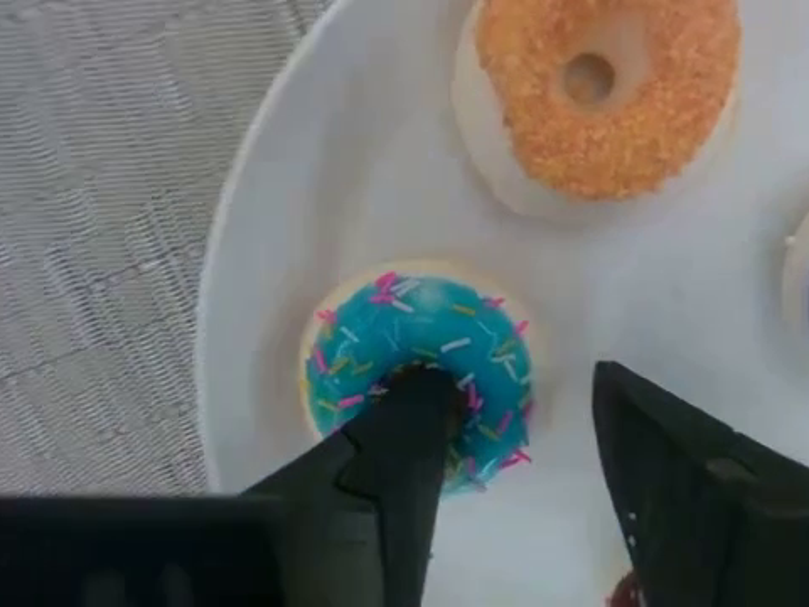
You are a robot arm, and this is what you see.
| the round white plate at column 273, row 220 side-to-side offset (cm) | left: 4.7 |
